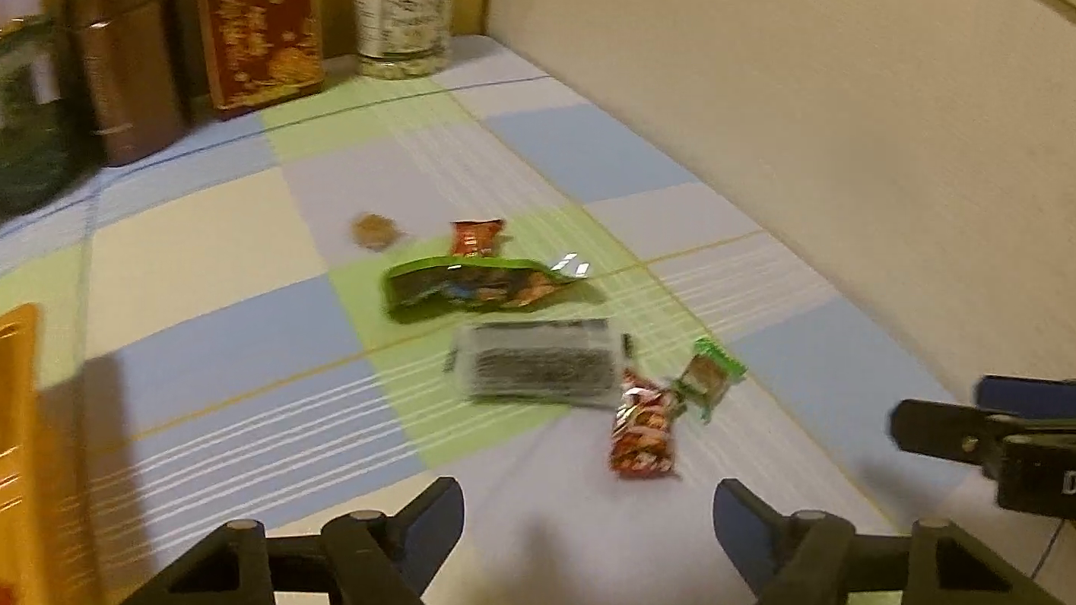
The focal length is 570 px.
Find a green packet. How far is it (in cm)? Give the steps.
Position in the image: (498, 282)
Edge pixels: (383, 283), (575, 279)
Size in pixels = √((575 − 383)² + (283 − 279)²) = 192 px
Actual size ≈ 10.1 cm
Distance = focal length × actual size / size in pixels = 570 × 10.1 / 192 = 30.0 cm
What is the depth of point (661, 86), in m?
0.441
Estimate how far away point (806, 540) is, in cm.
9.0
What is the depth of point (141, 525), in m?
0.187
